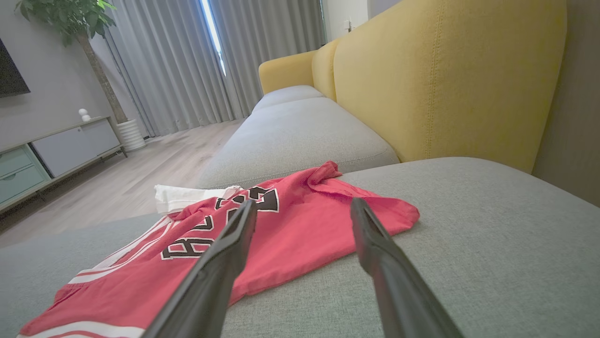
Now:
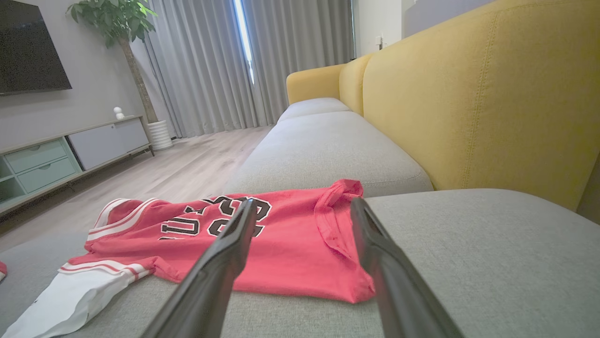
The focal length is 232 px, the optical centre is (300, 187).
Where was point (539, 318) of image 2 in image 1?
[478, 260]
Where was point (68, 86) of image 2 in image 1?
[26, 90]
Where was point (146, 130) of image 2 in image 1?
[116, 131]
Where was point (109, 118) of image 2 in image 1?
[74, 120]
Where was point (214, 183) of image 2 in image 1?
[193, 179]
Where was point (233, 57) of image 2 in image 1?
[202, 49]
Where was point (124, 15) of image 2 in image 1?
[81, 10]
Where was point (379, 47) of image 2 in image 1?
[348, 31]
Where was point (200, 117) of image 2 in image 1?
[173, 114]
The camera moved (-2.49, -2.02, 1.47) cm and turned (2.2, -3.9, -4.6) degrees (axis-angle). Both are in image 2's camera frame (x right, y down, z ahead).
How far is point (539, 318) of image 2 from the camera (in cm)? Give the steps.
Match in image 1: (478, 260)
Lens distortion: too large to triangulate
Depth ≈ 17.6 cm
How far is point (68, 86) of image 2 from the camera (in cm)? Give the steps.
Match in image 1: (26, 90)
Lens distortion: too large to triangulate
Depth ≈ 207.0 cm
